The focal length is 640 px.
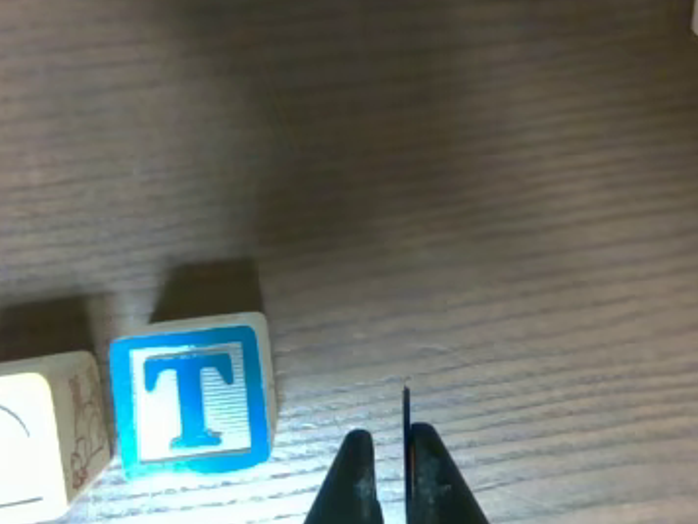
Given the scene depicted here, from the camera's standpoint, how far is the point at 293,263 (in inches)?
6.36

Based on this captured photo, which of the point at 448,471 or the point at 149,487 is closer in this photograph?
the point at 448,471

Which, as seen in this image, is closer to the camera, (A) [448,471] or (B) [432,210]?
(A) [448,471]

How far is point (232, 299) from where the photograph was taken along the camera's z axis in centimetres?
16.1

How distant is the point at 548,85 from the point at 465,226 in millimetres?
44

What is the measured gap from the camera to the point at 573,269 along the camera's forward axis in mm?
165

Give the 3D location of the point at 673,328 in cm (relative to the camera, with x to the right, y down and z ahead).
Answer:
(8.7, 1.8, 16.7)

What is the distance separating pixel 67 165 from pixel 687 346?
0.167m

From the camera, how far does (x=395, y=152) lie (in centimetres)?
16.3

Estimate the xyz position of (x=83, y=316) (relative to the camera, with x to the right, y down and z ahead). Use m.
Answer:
(-0.065, 0.013, 0.159)

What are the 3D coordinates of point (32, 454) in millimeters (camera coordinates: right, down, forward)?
(-62, 38, 128)

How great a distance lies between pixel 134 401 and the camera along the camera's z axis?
129 mm

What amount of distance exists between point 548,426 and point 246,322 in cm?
8.6

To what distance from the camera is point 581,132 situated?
166mm

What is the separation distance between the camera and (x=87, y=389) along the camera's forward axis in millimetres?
148

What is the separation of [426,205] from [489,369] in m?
0.046

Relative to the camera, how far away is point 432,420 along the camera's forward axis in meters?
0.163

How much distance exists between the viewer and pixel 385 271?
0.534 ft

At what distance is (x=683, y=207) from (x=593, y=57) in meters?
0.047

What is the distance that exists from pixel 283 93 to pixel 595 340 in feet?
0.340

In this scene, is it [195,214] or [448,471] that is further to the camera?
[195,214]
